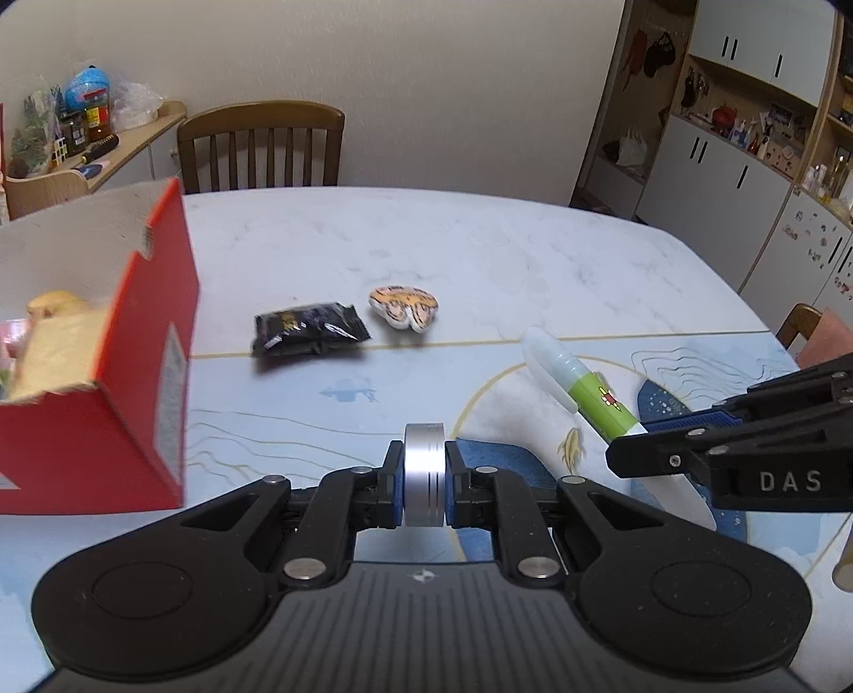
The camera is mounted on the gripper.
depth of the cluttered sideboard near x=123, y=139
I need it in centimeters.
Approximately 60.8 cm

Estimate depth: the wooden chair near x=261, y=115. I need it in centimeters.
Approximately 84.0 cm

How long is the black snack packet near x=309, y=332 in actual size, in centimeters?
Approximately 7.9 cm

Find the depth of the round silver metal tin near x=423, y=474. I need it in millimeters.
Approximately 120 mm

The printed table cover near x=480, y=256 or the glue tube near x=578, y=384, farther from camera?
The printed table cover

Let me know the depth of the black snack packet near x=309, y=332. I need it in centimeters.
Approximately 26.0 cm

